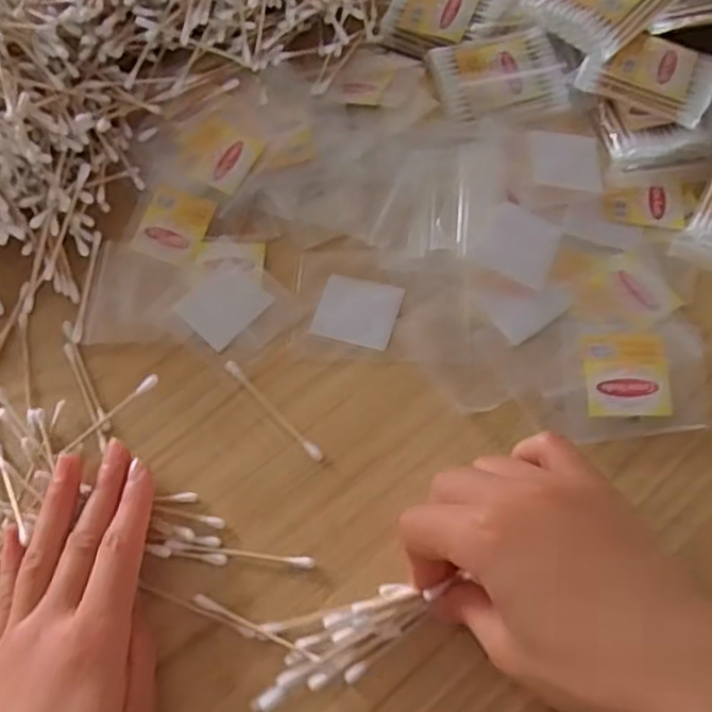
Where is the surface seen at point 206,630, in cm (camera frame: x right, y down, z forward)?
(-6.3, 11.7, 30.5)

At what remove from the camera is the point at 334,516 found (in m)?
0.327

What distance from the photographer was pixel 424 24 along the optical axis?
1.462 ft

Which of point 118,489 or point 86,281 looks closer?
point 118,489

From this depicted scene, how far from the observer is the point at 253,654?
30.1cm

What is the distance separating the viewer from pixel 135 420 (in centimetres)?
34.7

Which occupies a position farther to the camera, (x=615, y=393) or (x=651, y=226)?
(x=651, y=226)

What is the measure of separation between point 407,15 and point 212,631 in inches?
14.67

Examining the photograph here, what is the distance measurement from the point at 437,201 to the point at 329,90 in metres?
0.105

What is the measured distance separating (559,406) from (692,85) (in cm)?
20.6

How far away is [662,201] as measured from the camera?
39.7cm

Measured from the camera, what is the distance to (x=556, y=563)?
0.763 ft

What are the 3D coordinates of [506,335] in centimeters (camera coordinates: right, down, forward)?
(7.6, -1.0, 36.1)

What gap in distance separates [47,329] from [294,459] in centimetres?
15.0

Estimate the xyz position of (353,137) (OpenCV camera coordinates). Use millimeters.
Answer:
(-2, -126, 414)

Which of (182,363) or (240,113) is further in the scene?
(240,113)

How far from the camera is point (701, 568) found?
1.022ft

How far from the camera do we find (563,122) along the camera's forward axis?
0.419m

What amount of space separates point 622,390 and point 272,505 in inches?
6.83

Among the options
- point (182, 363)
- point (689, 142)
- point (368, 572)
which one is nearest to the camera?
point (368, 572)

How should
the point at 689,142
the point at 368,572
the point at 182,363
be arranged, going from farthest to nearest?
the point at 689,142
the point at 182,363
the point at 368,572

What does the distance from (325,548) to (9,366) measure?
18.6cm

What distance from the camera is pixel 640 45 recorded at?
41.4 cm
